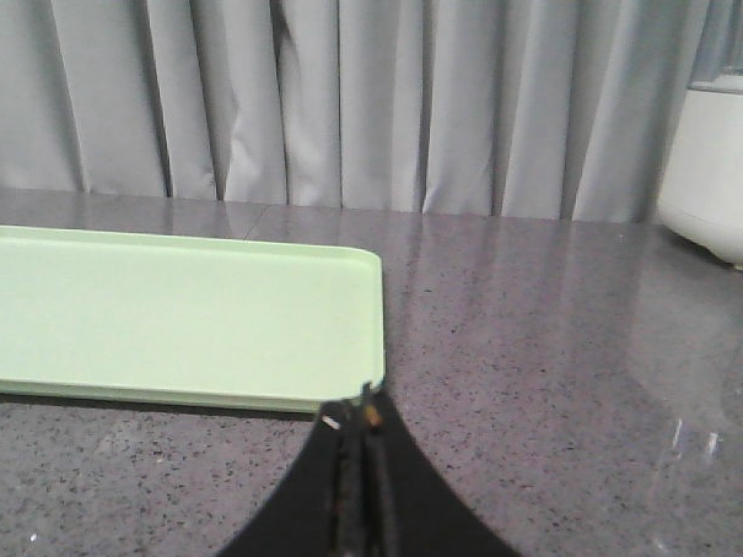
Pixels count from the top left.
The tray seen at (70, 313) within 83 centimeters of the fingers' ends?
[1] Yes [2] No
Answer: 1
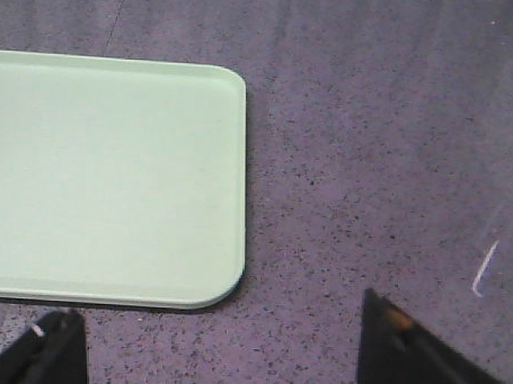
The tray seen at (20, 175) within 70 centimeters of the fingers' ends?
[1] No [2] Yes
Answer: 2
